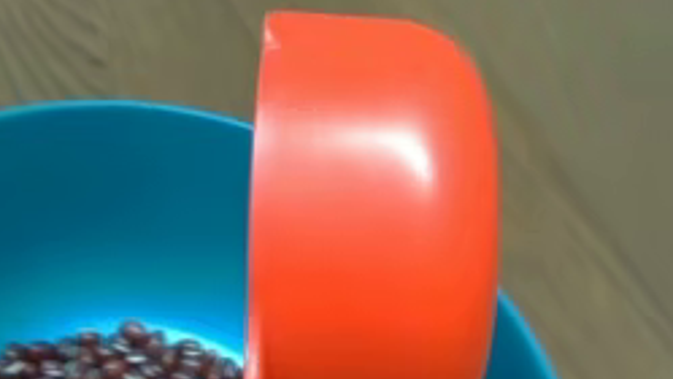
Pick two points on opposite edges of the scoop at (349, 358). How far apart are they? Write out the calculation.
Physical size ≈ 2.9 cm
Edges: (247, 353), (485, 365)
Size in pixels = √((485 − 247)² + (365 − 353)²) = 238 px
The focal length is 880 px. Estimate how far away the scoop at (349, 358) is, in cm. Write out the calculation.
Distance = focal length × physical size ÷ size in pixels = 880 × 2.9 ÷ 238 = 10.7 cm
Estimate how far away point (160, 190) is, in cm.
24.1
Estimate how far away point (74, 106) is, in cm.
21.8
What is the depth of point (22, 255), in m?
0.234
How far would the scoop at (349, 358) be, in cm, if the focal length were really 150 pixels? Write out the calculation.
Distance = focal length × physical size ÷ size in pixels = 150 × 2.9 ÷ 238 = 1.8 cm
